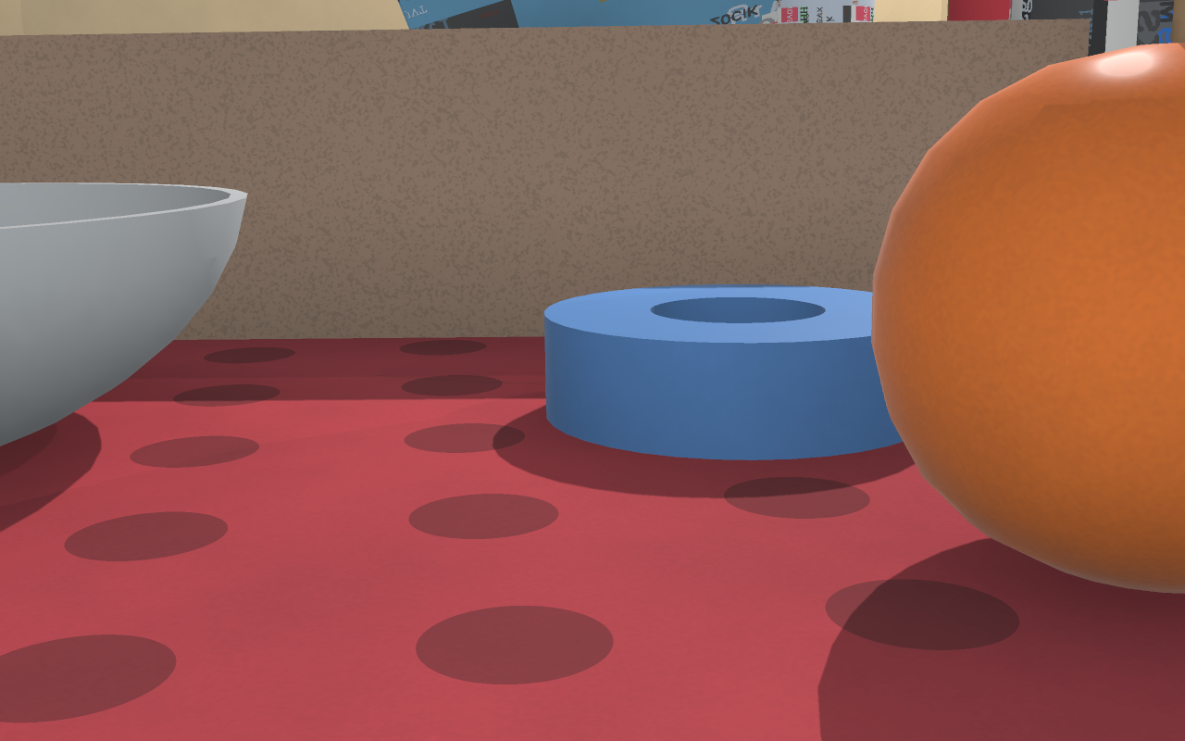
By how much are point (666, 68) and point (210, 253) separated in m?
0.140

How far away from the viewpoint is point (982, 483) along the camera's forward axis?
0.140 meters

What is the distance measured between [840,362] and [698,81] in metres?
0.126

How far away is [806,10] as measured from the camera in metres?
0.721

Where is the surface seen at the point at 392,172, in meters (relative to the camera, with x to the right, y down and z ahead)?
(-0.049, -0.048, 0.319)

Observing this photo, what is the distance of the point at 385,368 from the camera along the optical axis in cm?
28.8

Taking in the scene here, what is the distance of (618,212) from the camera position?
320 mm

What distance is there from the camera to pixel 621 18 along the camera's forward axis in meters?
0.615

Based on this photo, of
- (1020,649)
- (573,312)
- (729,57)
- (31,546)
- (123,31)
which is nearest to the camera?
(1020,649)

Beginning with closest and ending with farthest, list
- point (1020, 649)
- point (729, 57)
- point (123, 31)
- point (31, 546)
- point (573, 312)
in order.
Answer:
point (1020, 649) → point (31, 546) → point (573, 312) → point (729, 57) → point (123, 31)

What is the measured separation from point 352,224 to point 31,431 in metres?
0.125

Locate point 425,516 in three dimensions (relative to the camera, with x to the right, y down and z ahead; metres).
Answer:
(-0.023, 0.020, 0.182)

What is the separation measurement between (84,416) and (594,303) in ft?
0.323

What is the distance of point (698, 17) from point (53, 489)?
48.7cm

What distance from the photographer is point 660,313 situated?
0.248 metres

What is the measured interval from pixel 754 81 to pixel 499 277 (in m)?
0.078

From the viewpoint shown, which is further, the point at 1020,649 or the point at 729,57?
the point at 729,57

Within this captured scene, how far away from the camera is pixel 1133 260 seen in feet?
0.402

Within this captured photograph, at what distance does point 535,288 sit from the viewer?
1.063 feet

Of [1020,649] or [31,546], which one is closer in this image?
[1020,649]

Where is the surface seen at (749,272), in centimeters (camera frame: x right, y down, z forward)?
(3.9, -2.4, 32.2)

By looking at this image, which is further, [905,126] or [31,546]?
[905,126]

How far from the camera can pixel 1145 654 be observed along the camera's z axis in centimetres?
13.3
